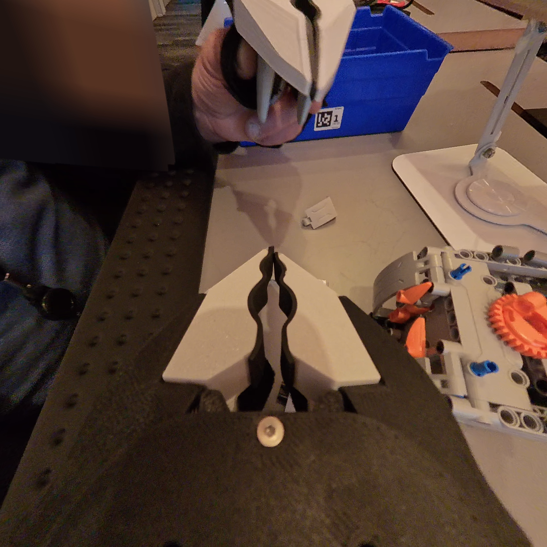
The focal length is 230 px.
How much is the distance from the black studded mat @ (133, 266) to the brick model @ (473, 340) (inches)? About 10.3 in apart.
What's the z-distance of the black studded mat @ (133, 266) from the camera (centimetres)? Somewhere near 22.6 cm.
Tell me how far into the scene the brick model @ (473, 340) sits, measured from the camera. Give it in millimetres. About 106 mm.
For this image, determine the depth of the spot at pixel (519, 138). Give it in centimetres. That's 35.1 cm.
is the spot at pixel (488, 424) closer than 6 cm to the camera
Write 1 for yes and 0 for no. 0
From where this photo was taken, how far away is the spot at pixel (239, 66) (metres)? It's about 0.140 m away.
